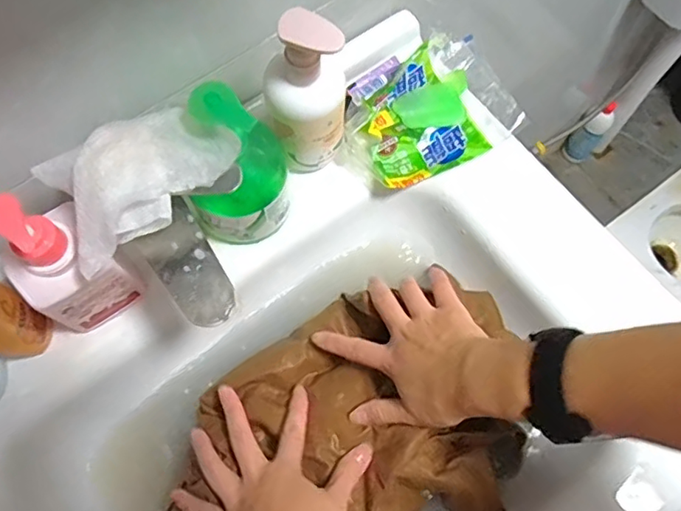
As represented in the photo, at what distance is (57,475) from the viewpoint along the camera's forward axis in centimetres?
45.9

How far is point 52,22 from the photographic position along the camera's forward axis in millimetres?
447

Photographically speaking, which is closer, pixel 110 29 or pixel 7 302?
pixel 7 302

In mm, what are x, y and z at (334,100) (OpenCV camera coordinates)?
(-4, -118, 439)

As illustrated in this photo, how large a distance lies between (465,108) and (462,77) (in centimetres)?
3.0

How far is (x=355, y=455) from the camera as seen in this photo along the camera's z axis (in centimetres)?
45.3

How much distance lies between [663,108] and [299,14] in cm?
146.3

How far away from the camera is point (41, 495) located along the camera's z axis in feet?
1.463

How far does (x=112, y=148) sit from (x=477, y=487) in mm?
360

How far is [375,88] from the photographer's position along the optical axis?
522 mm

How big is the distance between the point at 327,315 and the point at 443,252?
0.127m

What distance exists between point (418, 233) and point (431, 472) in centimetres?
22.3

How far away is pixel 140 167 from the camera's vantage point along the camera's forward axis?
0.356m

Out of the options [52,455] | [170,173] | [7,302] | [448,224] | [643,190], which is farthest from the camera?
[643,190]

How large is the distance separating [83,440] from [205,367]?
0.115 m

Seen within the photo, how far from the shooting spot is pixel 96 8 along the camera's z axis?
45.7cm

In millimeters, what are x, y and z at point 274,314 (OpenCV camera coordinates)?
(-63, 56, 547)

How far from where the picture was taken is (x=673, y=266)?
156.1 centimetres

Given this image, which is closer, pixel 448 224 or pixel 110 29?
pixel 110 29

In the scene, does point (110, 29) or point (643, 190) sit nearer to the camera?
point (110, 29)

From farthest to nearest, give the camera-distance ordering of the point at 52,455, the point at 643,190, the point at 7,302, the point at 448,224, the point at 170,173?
1. the point at 643,190
2. the point at 448,224
3. the point at 52,455
4. the point at 7,302
5. the point at 170,173

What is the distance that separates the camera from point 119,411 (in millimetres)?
500

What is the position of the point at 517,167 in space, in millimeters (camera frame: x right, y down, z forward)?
(160, -80, 521)
